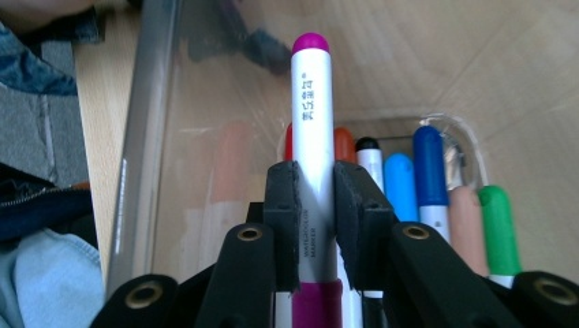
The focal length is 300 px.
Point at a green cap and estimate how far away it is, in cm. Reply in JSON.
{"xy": [501, 249], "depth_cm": 15.3}
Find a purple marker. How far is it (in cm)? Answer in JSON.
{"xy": [316, 310], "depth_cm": 9.0}
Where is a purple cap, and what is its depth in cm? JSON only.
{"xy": [310, 40], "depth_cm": 12.5}
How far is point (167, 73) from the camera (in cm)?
7.2
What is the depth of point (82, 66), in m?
0.230
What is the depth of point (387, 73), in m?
0.204
